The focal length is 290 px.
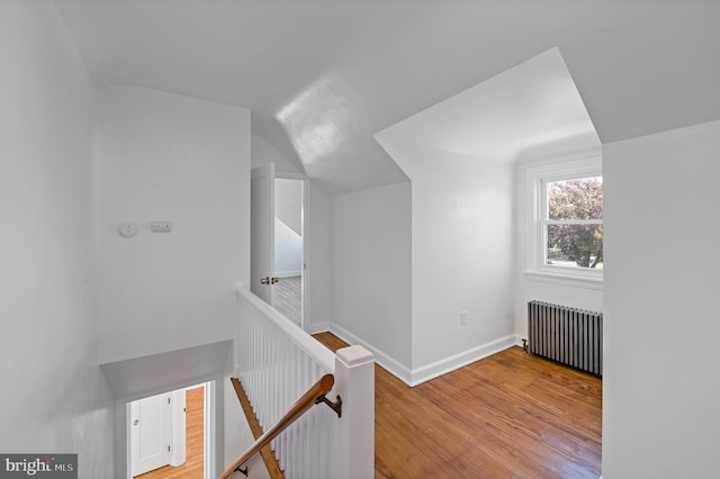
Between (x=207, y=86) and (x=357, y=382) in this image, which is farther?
(x=207, y=86)

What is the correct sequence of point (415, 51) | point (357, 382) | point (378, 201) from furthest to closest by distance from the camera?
point (378, 201)
point (415, 51)
point (357, 382)

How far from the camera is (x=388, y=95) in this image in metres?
1.99

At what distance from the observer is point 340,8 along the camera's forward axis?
4.68 feet

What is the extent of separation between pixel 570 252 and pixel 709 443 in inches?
92.9

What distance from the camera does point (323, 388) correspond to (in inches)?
41.0

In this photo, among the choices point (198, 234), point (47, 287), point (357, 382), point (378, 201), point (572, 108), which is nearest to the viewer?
point (357, 382)

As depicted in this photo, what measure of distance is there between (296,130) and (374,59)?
1453 millimetres

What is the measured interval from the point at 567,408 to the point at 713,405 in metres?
1.40

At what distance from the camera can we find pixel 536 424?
2.19 meters

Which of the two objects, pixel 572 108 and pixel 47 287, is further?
pixel 572 108

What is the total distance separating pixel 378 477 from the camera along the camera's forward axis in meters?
1.77

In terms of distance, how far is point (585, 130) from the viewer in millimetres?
2621

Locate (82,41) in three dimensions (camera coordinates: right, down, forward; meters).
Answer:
(-1.56, -1.11, 1.63)

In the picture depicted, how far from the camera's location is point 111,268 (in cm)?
221

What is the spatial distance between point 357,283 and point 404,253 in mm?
1005

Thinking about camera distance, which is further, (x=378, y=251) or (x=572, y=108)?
(x=378, y=251)

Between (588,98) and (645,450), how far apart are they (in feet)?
5.55

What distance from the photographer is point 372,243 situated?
130 inches

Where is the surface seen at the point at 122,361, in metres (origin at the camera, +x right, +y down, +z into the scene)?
(-1.88, 0.97, 2.29)

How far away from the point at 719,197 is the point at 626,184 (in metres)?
0.31

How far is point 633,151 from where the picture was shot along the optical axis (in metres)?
1.38

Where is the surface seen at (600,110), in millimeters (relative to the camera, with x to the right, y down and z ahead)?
(1123, -602, 1355)
